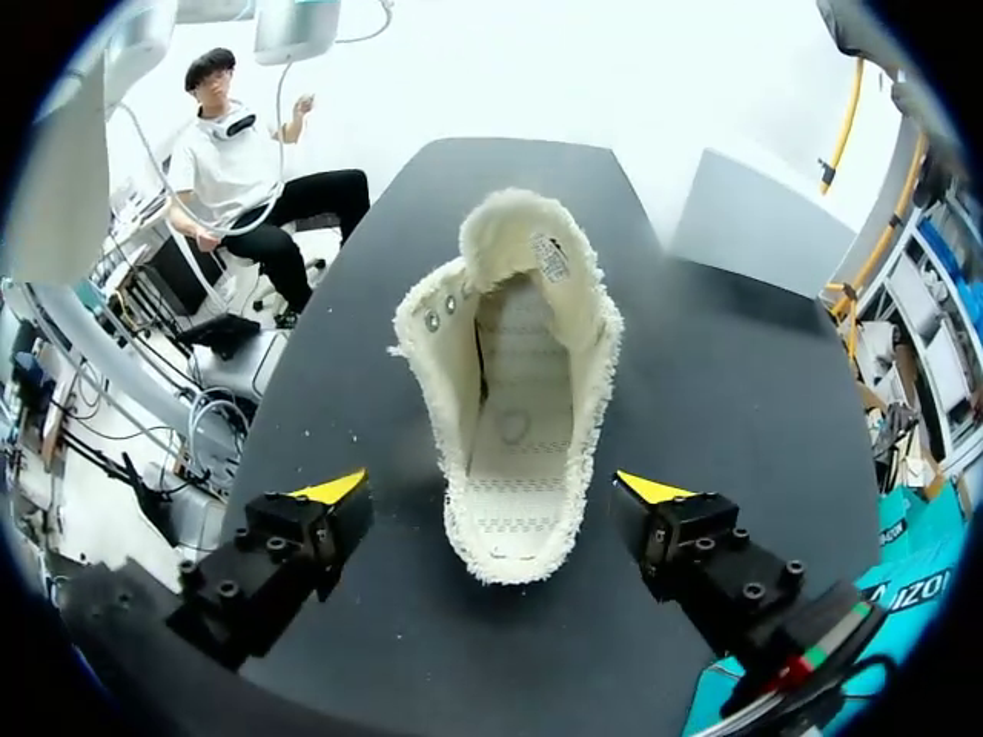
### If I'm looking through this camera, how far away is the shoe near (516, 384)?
22.1 cm

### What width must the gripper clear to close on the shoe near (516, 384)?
8.9 cm

